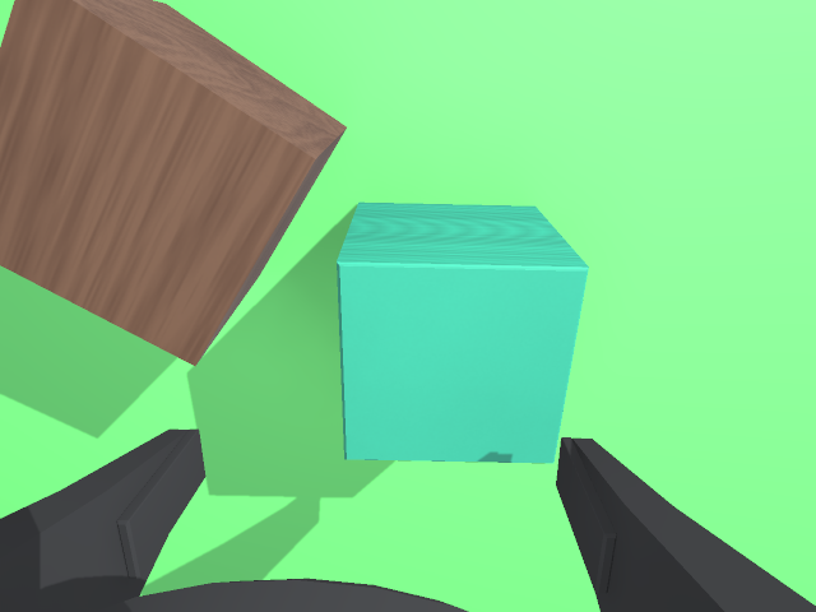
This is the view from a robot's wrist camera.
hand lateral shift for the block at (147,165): left 4.5 centimetres
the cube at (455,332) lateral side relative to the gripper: right
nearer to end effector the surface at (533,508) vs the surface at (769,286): the surface at (533,508)
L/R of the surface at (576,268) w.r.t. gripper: right
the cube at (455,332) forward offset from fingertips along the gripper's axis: 0.8 centimetres
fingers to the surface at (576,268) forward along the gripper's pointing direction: 0.8 centimetres
